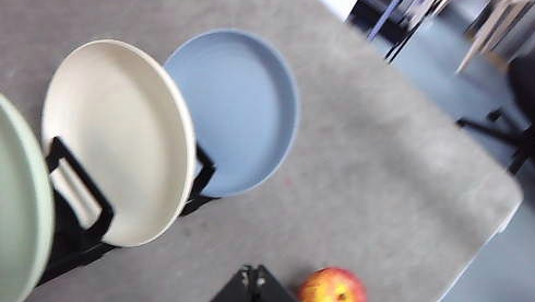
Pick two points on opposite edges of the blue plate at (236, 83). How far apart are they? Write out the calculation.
Real size ≈ 18.6 cm
Opposite edges: (216, 30), (262, 182)
Size in pixels = √((262 − 216)² + (182 − 30)²) = 159 px
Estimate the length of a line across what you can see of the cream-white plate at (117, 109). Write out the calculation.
Real size ≈ 19.5 cm
Opposite edges: (72, 52), (174, 218)
Size in pixels = √((174 − 72)² + (218 − 52)²) = 195 px
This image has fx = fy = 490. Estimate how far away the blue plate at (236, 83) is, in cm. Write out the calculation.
Distance = focal length × real size ÷ size in pixels = 490 × 18.6 ÷ 159 = 57.3 cm
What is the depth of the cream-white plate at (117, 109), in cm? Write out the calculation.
Distance = focal length × real size ÷ size in pixels = 490 × 19.5 ÷ 195 = 49.0 cm
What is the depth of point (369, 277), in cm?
65.7
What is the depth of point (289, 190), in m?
0.697
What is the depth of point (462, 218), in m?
0.805
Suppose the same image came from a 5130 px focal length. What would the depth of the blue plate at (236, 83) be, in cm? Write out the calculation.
Distance = focal length × real size ÷ size in pixels = 5130 × 18.6 ÷ 159 = 600.1 cm
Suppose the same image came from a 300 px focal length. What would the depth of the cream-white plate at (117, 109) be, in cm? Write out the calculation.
Distance = focal length × real size ÷ size in pixels = 300 × 19.5 ÷ 195 = 30.0 cm
